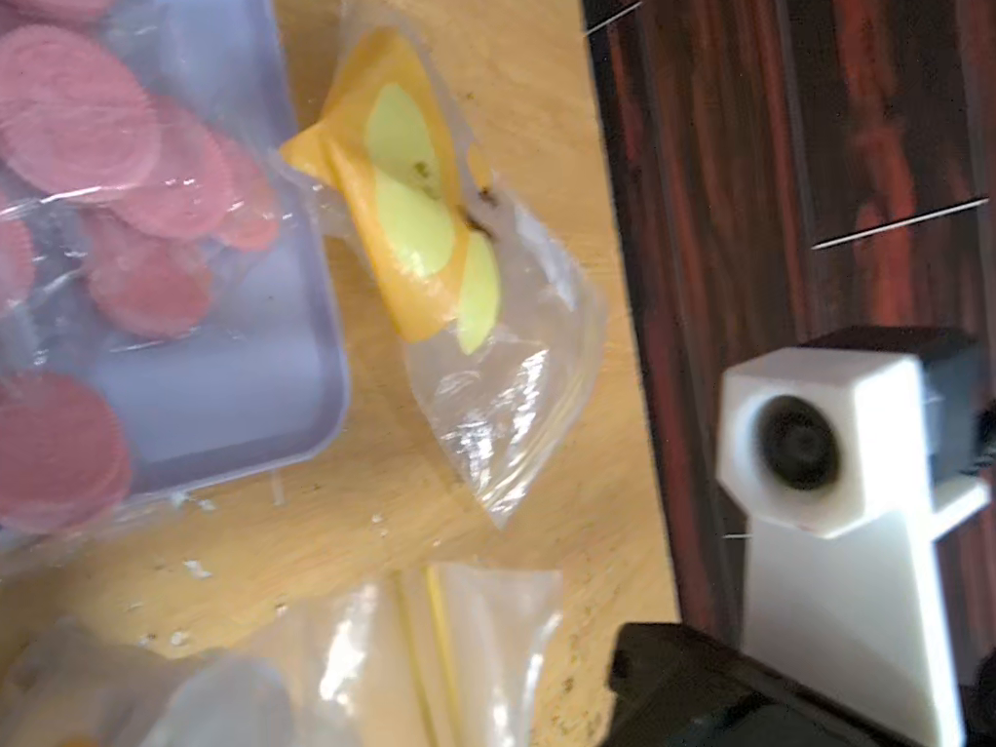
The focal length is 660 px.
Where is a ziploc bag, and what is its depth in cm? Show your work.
Position in the image: (492, 301)
Opposite edges: (339, 61), (560, 440)
Apparent span = √((560 − 339)² + (440 − 61)²) = 439 px
True span ≈ 20.1 cm
Distance = focal length × true span / apparent span = 660 × 20.1 / 439 = 30.2 cm
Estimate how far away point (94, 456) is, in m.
0.197
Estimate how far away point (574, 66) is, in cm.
52.5
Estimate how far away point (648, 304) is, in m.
0.618
